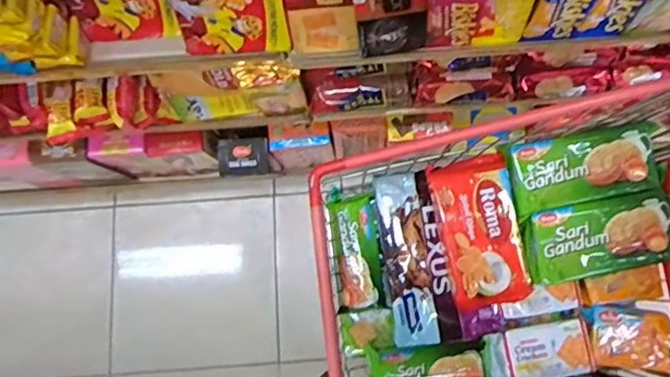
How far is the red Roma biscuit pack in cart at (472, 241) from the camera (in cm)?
74.2
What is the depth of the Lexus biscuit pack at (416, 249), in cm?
75.6
